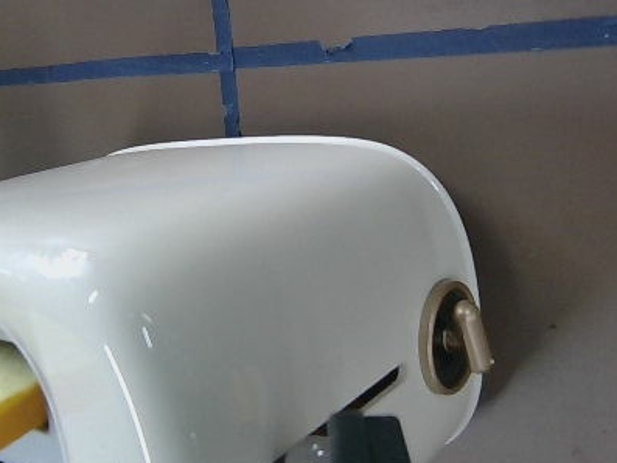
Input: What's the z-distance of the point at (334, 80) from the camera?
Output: About 11.9 inches from the camera.
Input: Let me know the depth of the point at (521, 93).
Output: I'd say 10.1 inches.
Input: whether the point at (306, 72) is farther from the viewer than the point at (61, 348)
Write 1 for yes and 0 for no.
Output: 1
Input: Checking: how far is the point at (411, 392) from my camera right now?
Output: Its depth is about 9.4 inches.
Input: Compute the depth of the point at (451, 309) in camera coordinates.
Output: I'd say 10.0 inches.
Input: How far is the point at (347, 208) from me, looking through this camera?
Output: Around 9.2 inches.
